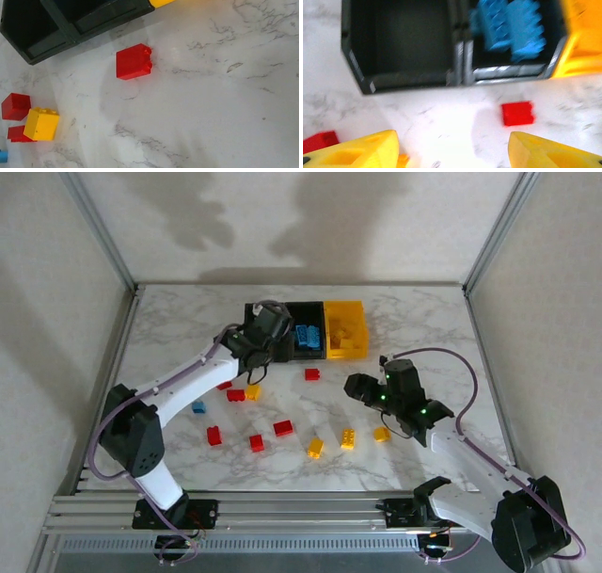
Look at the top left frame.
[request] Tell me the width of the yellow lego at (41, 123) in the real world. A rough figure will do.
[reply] About 0.04 meters.
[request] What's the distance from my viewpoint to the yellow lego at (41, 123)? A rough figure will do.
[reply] About 0.33 meters.
